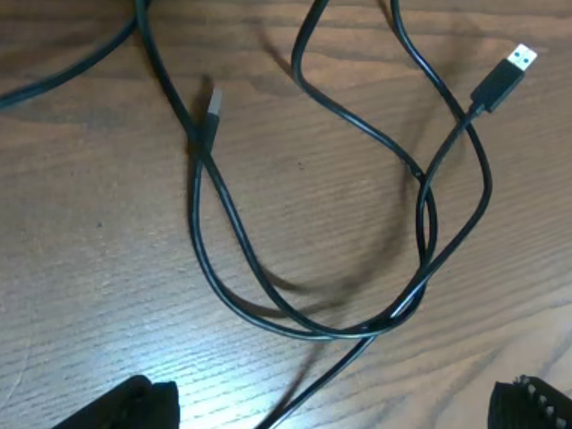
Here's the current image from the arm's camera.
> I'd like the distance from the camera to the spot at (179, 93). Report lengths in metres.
0.238 m.
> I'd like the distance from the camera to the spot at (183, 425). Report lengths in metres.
0.237 m.
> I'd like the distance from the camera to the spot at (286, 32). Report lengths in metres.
0.255 m.
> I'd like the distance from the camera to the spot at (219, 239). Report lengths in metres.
0.244 m.
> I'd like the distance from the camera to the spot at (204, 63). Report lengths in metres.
0.241 m.
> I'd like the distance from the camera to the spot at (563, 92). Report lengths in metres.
0.321 m.
